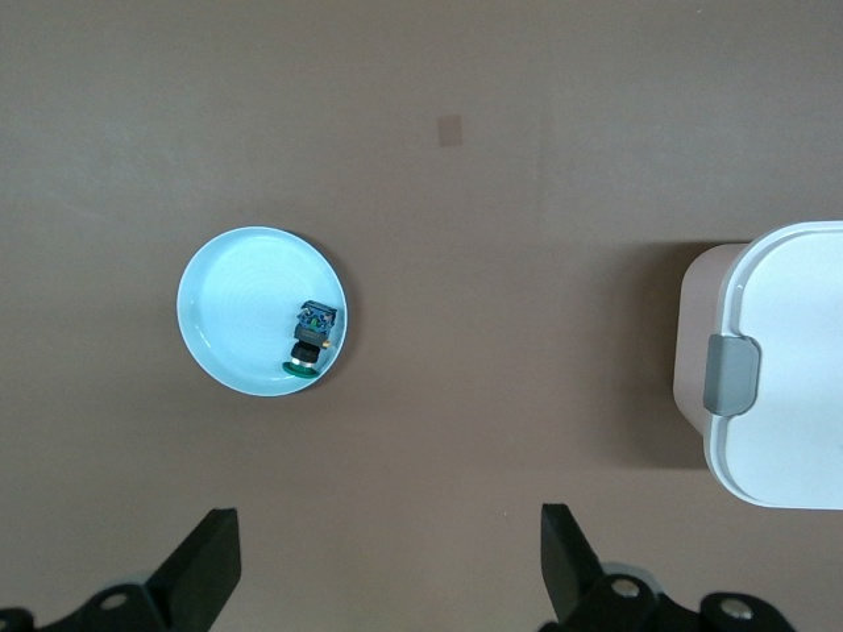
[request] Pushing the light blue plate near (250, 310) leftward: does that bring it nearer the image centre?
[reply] no
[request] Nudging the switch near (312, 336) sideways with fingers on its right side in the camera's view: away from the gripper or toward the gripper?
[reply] away from the gripper
